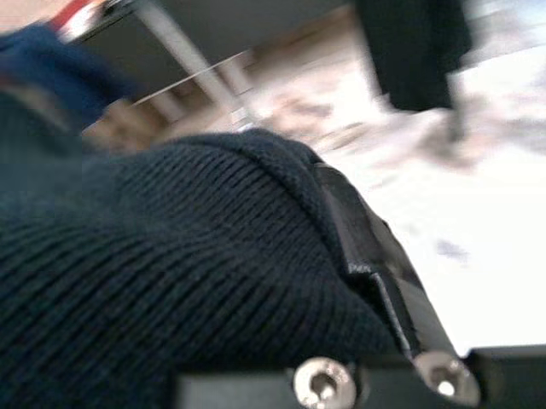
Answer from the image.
depth order the spot at pixel (499, 359) vs the spot at pixel (434, 215) - farther ... the spot at pixel (434, 215)
the spot at pixel (107, 303)–the spot at pixel (29, 215) distance ... 3 centimetres
the spot at pixel (124, 306) range from camera ... 7 centimetres
the spot at pixel (107, 303) camera distance ... 7 centimetres
